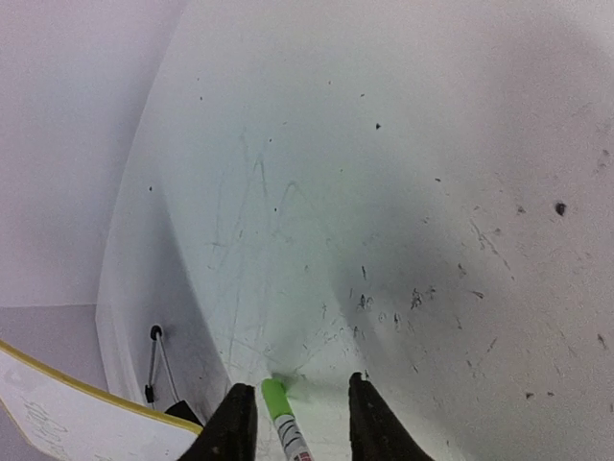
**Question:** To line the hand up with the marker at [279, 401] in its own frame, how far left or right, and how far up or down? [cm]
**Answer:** left by 1.3 cm / down by 7.0 cm

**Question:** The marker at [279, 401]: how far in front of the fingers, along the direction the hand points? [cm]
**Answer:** about 4.4 cm

